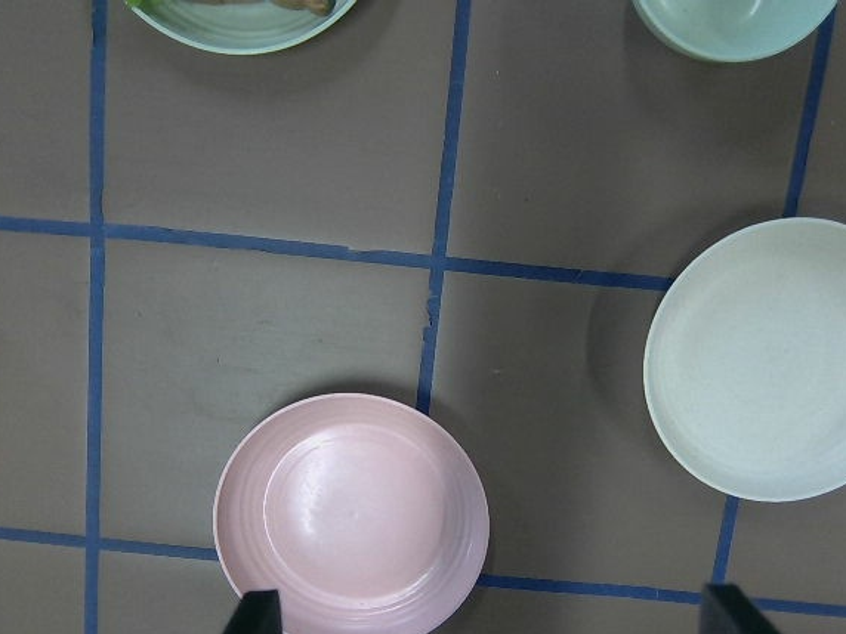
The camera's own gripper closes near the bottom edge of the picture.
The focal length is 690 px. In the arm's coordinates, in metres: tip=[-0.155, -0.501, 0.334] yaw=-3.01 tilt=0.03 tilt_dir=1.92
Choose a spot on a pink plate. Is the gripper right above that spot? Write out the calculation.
Pink plate: pixel (351, 509)
Going straight down, the gripper lands at: (450, 369)
Offset right in the image ~ -0.077 m
Offset up in the image ~ -0.106 m
Image right, in the arm's axes = (cos(yaw), sin(yaw)) = (cos(-3.01), sin(-3.01)) = (-0.991, -0.131)
Image up, in the arm's axes = (-sin(yaw), cos(yaw)) = (0.131, -0.991)
Move = offset right * image right + offset up * image up = -0.077 * (-0.991, -0.131) + (-0.106) * (0.131, -0.991) = (0.062, 0.115) m
Goal = tip + move = (-0.155, -0.501) + (0.062, 0.115) = (-0.093, -0.386) m
Distance to move = sqrt(0.062**2 + 0.115**2) = 0.131 m
Lined up (within 0.02 m)? 0.131 >= 0.02, so no
